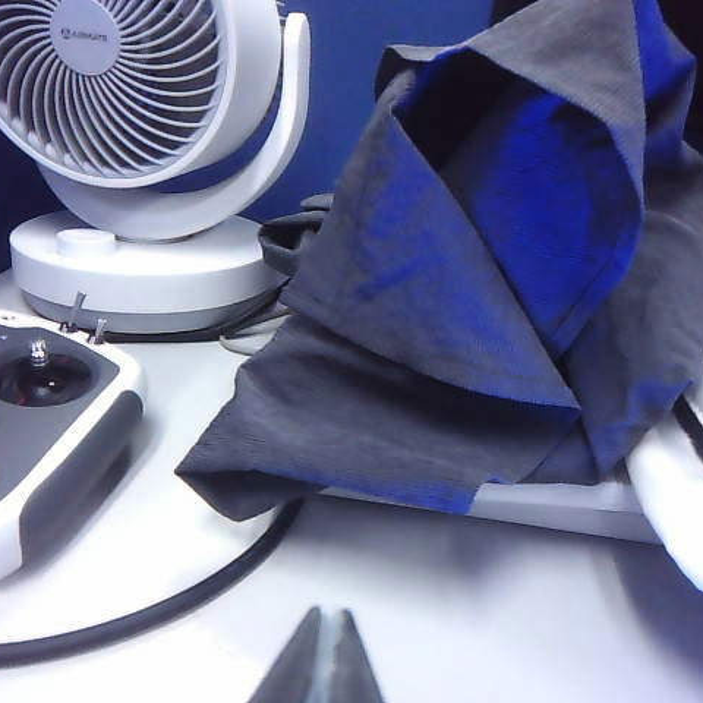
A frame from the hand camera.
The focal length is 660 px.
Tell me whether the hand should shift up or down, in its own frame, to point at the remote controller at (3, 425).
Down

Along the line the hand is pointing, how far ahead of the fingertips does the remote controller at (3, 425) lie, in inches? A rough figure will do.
7 inches

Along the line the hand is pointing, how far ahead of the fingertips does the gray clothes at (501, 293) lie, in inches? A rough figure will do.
8 inches

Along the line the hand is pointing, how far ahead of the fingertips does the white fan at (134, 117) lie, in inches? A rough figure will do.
16 inches

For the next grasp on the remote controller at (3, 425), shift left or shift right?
Left

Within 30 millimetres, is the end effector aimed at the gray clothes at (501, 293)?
No

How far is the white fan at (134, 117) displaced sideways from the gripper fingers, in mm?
169 millimetres to the left

